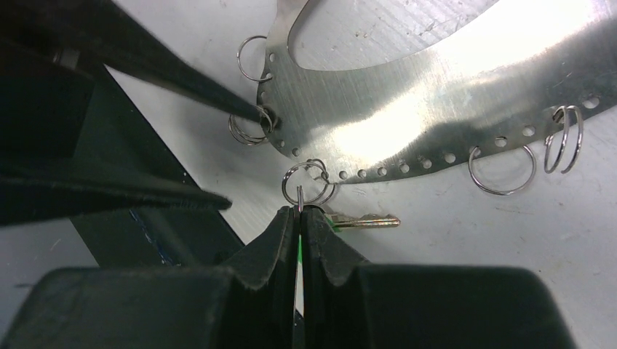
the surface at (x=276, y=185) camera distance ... 7in
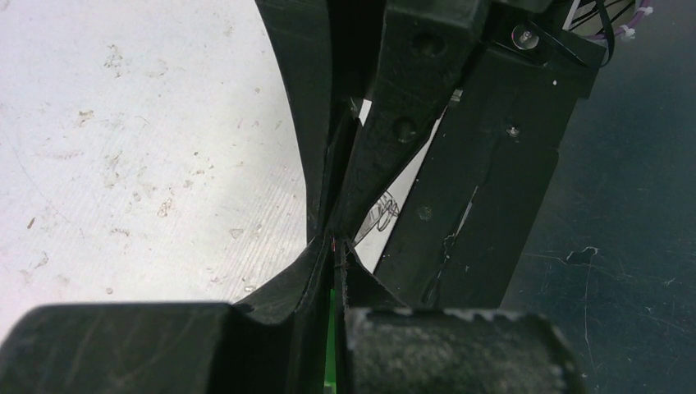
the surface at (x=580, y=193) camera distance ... 15in
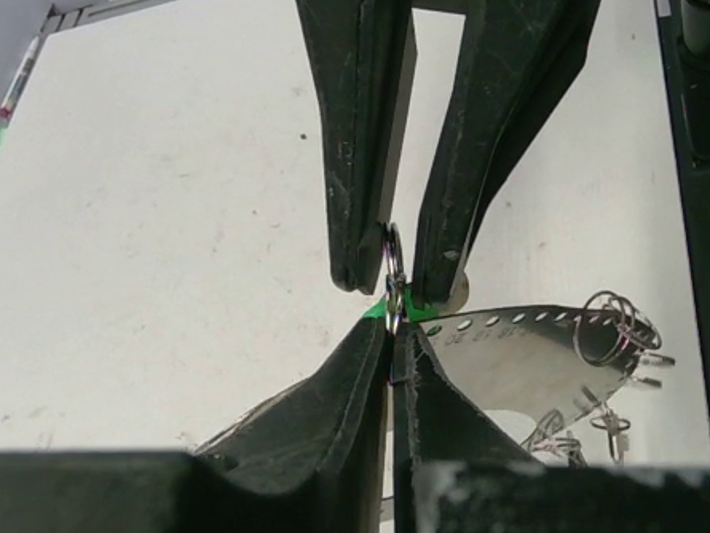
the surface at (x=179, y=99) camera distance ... 28in
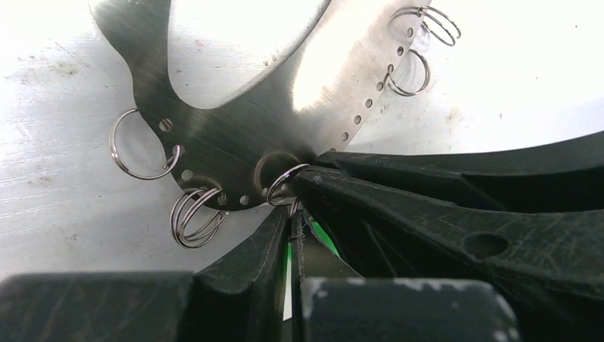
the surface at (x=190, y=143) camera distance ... 5in
